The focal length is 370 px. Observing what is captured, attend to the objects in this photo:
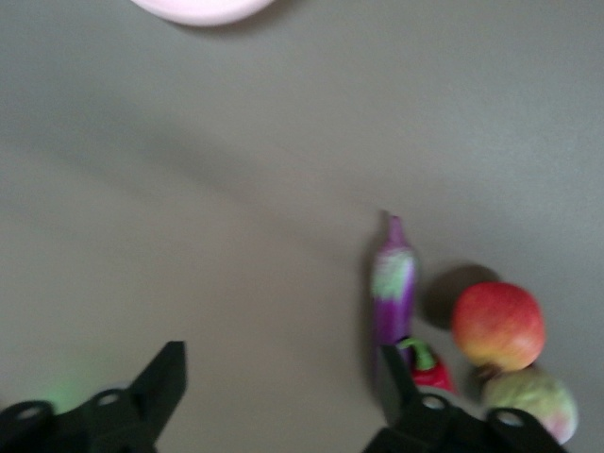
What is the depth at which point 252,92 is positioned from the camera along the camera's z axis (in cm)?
31.8

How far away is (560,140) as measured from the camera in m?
0.31

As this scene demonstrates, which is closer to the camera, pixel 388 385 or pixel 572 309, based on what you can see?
pixel 388 385

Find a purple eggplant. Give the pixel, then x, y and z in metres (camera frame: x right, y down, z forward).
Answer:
(394, 288), at (0.081, 0.052, 0.332)

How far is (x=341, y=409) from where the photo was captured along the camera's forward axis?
0.42 m

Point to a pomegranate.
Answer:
(496, 324)

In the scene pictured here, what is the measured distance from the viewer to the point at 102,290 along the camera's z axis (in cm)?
39.6

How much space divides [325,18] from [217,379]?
0.39 meters

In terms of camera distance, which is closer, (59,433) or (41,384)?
(59,433)

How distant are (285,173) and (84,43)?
207mm

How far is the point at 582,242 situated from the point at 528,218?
0.190 ft

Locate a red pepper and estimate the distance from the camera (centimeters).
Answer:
(433, 370), 36.5 centimeters

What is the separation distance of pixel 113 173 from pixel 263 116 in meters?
0.16

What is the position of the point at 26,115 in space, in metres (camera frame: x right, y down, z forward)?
(-0.260, -0.108, 0.340)

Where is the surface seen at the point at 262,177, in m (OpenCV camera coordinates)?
(-0.039, -0.049, 0.342)

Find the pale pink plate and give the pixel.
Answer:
[204, 8]

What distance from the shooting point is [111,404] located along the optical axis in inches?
4.15

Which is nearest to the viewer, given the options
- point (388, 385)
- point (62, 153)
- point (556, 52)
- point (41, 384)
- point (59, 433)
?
point (59, 433)

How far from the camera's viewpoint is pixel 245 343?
0.41m

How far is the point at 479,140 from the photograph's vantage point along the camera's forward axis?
31.6 centimetres

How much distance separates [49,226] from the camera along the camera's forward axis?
1.233 feet
